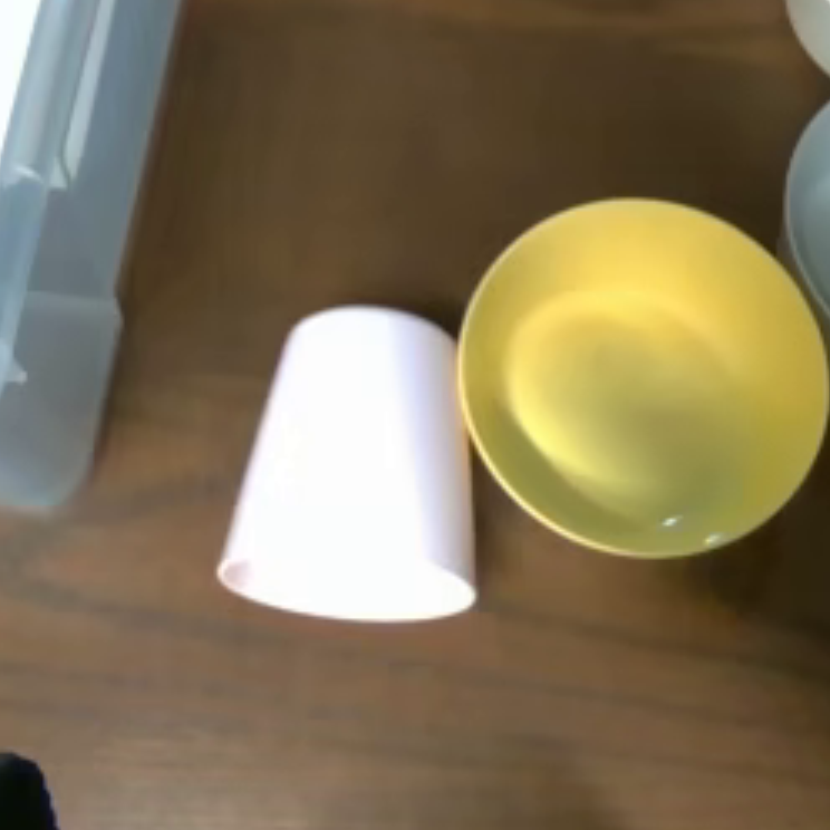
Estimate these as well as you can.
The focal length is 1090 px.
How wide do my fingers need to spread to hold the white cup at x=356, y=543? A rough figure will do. I'd say 6cm.
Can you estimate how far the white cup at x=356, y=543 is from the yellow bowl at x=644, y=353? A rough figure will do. I get 14cm.
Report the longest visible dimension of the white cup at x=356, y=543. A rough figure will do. Somewhere around 10cm.
